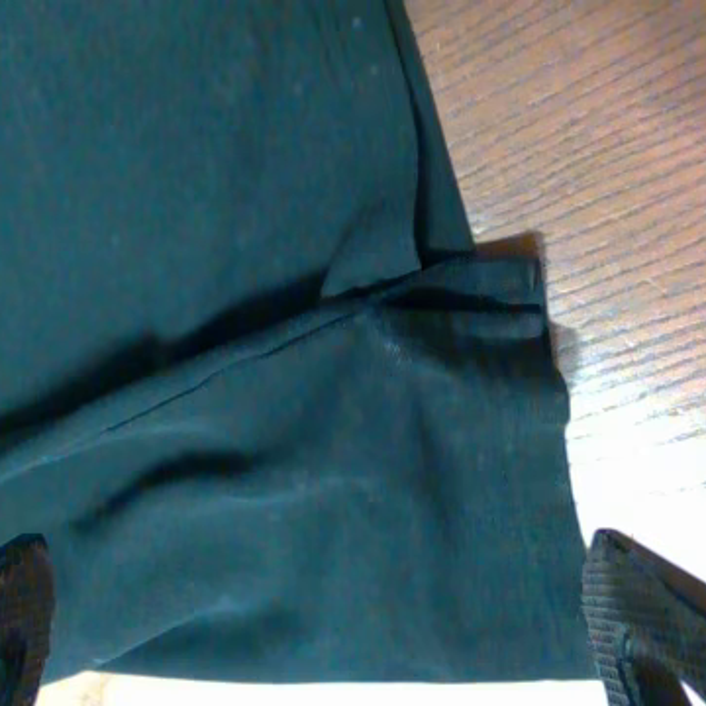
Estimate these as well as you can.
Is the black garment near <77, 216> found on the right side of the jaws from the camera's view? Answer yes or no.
no
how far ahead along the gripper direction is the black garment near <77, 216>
147 millimetres
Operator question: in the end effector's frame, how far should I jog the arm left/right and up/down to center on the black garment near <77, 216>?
left 83 millimetres; up 22 millimetres
